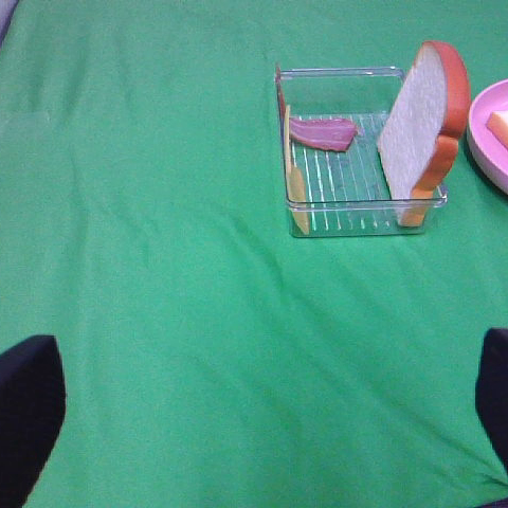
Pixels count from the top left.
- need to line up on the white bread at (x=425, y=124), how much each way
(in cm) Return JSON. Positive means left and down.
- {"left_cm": -12.8, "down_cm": -0.4}
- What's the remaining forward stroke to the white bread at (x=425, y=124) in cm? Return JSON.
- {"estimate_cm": 31.5}
